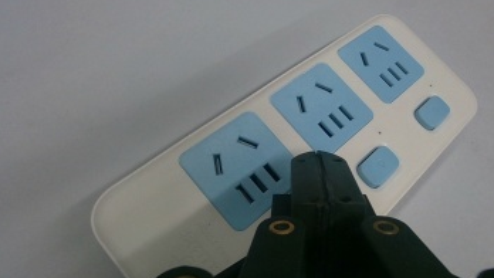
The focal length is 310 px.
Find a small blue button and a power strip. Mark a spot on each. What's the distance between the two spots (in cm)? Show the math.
Small blue button: at (379, 165), depth ≈ 12.6 cm
Power strip: at (372, 104), depth ≈ 13.7 cm
Gap in the image plane ≈ 2.7 cm
Depth gap = 13.7 − 12.6 = 1.1 cm
Straight-line distance = √(gap in the image plane² + depth gap²) = √(2.7² + 1.1²) = 2.9 cm
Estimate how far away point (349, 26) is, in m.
0.190
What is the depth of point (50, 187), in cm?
12.3
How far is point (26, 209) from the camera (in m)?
0.119
